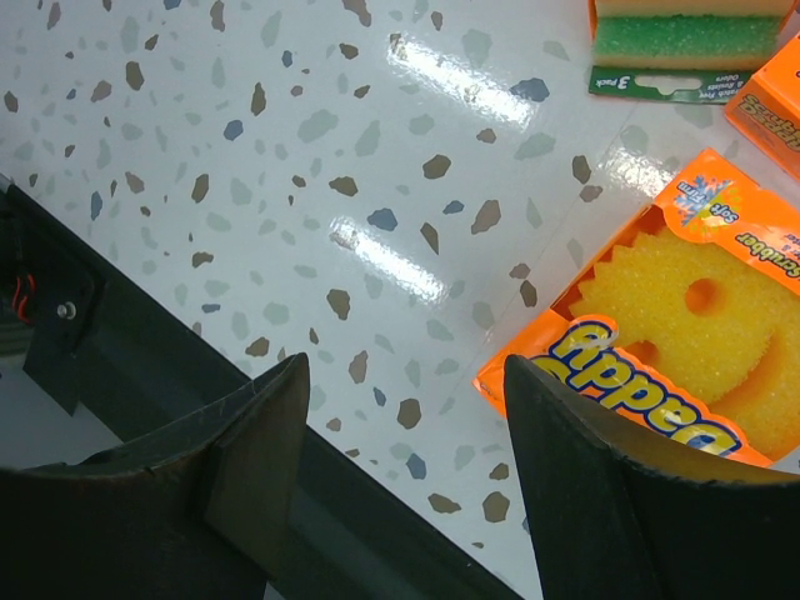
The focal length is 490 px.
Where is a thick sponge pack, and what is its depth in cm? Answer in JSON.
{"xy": [706, 319], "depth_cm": 19.3}
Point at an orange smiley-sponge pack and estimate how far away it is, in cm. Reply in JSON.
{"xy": [673, 331], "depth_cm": 19.8}
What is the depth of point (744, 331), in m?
0.188
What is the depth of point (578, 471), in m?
0.084
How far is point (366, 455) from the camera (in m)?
0.299
